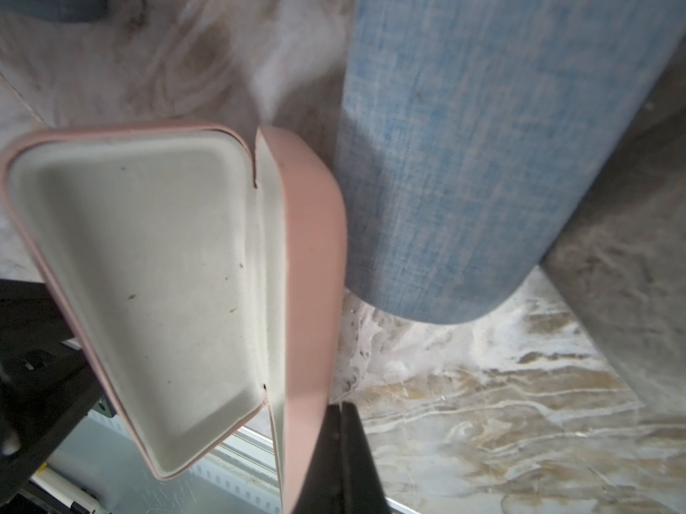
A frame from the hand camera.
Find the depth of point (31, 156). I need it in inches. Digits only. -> 2.4
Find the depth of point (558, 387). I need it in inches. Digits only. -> 5.0
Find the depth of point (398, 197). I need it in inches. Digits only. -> 2.8
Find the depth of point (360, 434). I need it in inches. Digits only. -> 3.1
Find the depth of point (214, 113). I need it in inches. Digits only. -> 4.6
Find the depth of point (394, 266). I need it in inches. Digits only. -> 3.2
